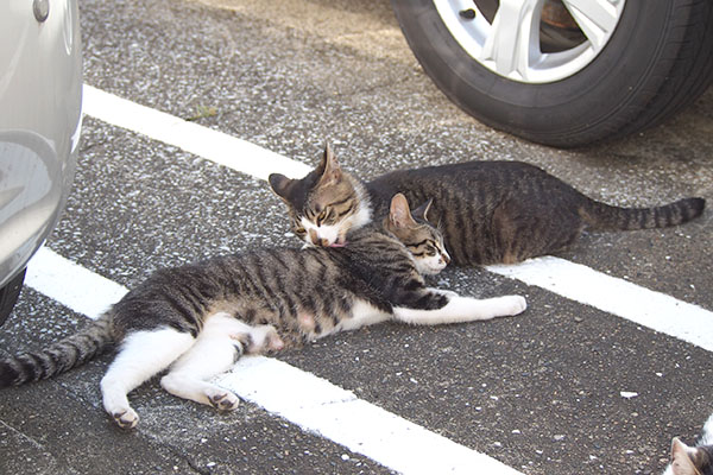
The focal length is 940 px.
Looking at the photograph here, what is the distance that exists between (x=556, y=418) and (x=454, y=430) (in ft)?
1.17

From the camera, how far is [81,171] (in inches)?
191

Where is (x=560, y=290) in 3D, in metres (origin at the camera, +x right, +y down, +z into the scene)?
(0.85, 0.22, 3.96)

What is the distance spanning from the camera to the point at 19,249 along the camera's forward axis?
271 cm

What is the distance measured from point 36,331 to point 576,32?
320 centimetres

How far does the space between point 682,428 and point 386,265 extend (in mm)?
1331

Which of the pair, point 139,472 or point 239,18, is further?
point 239,18

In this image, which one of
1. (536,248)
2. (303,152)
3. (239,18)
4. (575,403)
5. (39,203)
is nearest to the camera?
(39,203)

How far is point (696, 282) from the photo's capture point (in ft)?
13.0

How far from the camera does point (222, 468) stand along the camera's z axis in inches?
116

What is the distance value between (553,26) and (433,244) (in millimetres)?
1782

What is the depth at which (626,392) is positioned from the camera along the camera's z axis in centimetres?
332

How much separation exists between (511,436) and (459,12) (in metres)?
2.80

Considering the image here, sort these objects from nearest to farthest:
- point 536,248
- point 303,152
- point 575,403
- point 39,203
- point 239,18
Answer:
point 39,203 < point 575,403 < point 536,248 < point 303,152 < point 239,18

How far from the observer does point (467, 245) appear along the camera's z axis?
164 inches

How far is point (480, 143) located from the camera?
16.8 feet

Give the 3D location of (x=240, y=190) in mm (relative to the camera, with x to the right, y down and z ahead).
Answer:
(-574, -233, 4676)

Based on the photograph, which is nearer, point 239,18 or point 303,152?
point 303,152

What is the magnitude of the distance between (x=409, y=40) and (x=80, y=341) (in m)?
2.82

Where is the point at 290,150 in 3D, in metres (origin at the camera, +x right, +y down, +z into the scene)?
(-0.35, -0.47, 5.07)

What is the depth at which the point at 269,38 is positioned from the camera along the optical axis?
6.37 metres

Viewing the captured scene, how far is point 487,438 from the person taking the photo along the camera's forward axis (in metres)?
3.09

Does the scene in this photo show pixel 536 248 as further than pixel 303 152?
No
